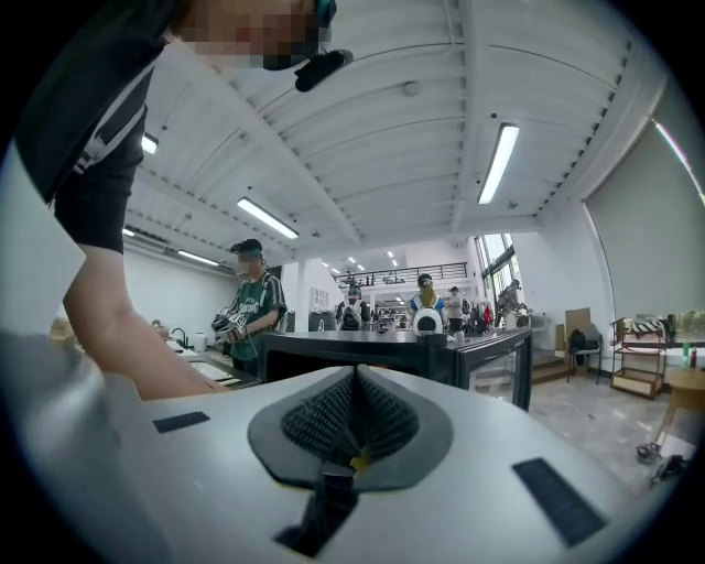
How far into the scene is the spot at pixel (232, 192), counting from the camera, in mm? 2083 millimeters.
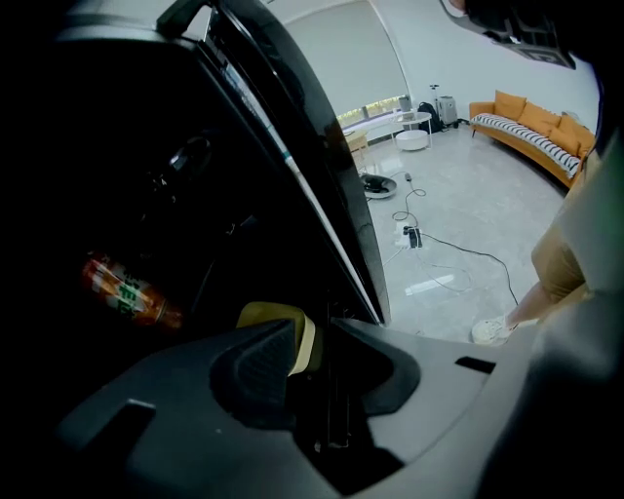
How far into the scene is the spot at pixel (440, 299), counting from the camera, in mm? 678 millimeters.
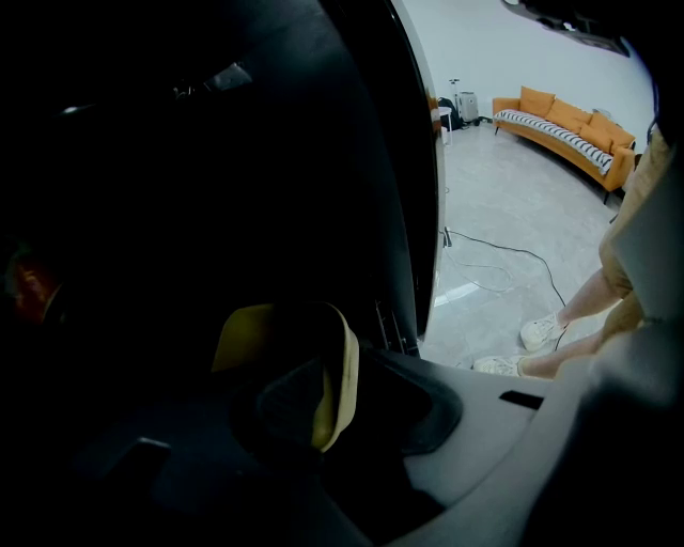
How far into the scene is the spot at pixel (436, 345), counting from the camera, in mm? 681 millimeters.
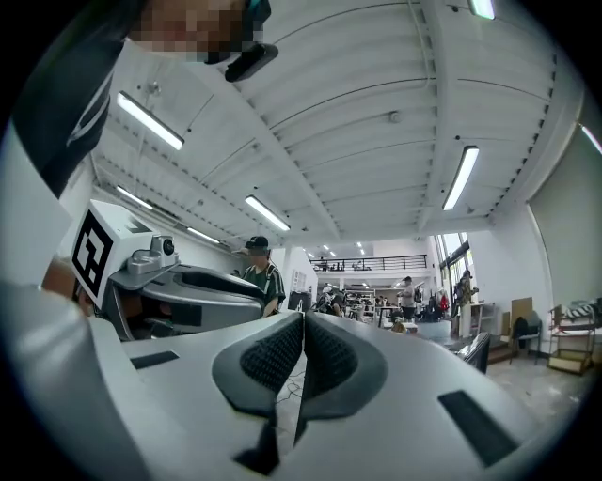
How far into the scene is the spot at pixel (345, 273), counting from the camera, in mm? 5091 millimeters.
